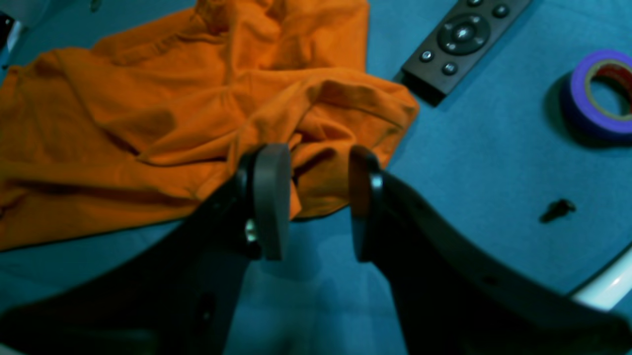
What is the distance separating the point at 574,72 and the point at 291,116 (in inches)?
6.59

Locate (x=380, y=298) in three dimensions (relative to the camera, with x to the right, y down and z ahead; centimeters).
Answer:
(4.3, 8.0, 17.8)

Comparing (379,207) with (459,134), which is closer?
(379,207)

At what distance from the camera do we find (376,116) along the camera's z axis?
0.17 metres

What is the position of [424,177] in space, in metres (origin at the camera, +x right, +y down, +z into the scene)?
(0.074, 0.000, 0.184)

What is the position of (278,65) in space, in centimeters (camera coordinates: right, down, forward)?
(-3.2, -9.6, 23.2)

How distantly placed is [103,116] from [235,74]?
162 millimetres

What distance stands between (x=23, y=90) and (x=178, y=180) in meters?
0.30

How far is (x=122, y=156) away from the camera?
0.899 ft

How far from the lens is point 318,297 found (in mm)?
191

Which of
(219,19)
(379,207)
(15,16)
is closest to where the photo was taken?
(379,207)

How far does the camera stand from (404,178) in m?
0.19

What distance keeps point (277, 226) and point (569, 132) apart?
7.32 inches

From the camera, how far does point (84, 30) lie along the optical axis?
35.3cm

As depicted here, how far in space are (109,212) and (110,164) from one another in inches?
1.82

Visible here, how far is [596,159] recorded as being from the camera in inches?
6.11

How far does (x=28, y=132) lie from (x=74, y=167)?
13.9cm

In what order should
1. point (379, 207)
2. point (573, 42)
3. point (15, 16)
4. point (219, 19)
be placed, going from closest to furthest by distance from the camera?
1. point (379, 207)
2. point (573, 42)
3. point (219, 19)
4. point (15, 16)

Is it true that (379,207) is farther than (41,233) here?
No

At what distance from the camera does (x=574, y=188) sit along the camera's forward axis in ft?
0.51

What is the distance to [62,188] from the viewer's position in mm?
277

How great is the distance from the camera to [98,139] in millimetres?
288

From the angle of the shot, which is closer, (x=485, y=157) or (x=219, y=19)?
(x=485, y=157)
